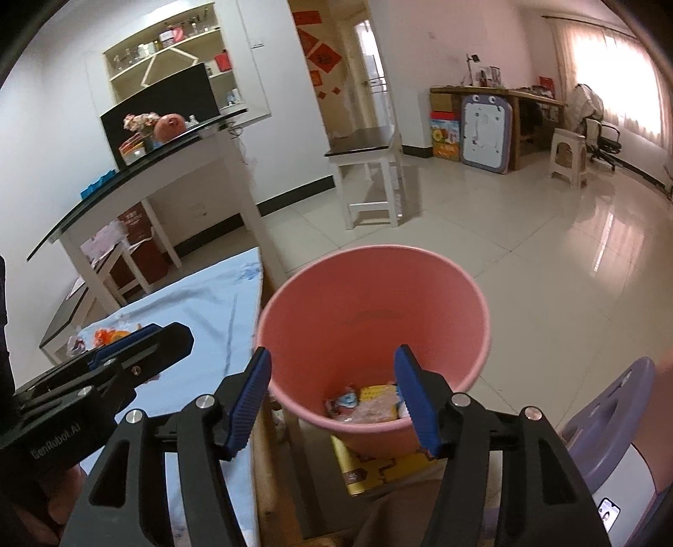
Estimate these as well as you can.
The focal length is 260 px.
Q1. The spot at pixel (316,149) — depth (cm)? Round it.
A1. 182

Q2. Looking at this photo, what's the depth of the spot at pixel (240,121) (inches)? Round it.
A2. 57

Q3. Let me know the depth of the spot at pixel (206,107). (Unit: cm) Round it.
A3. 111

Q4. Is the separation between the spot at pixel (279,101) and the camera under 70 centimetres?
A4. no

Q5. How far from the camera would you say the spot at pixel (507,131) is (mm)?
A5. 1436

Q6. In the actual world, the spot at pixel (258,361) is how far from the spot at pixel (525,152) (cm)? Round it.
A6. 336

